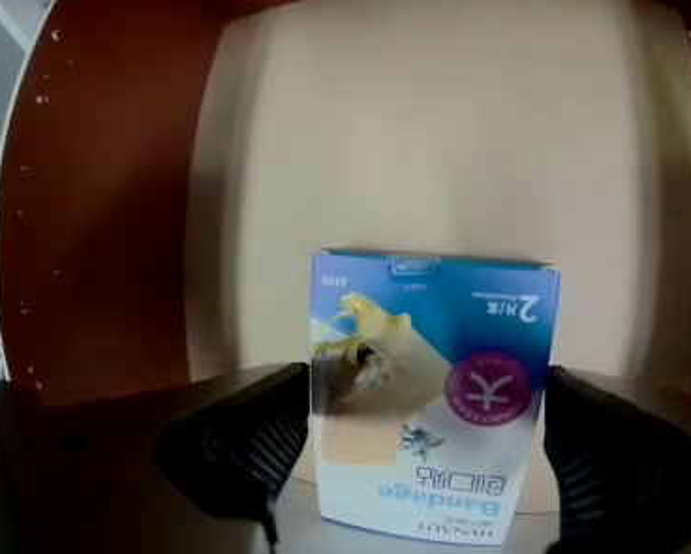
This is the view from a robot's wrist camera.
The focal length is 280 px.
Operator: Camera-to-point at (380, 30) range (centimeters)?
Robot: 11.4 centimeters
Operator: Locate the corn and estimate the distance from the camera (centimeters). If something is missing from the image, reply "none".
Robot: none
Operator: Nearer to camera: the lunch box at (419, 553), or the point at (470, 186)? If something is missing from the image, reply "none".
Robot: none
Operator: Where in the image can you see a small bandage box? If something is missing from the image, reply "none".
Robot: (440, 357)
